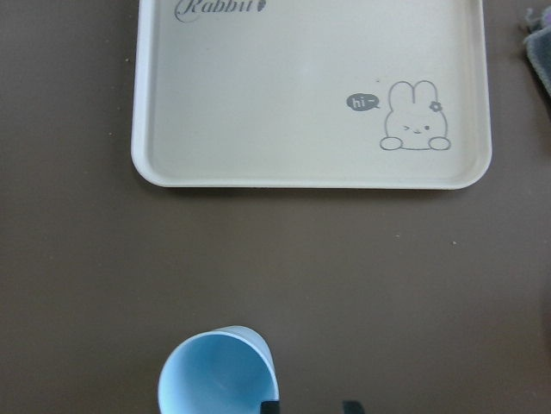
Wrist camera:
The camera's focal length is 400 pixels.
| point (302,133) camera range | 0.35 m |
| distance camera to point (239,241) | 0.35 m |
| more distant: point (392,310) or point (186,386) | Point (392,310) |
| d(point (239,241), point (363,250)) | 0.11 m |
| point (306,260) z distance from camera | 0.34 m |
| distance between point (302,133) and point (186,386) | 0.22 m |
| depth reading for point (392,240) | 0.34 m |
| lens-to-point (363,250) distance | 0.34 m |
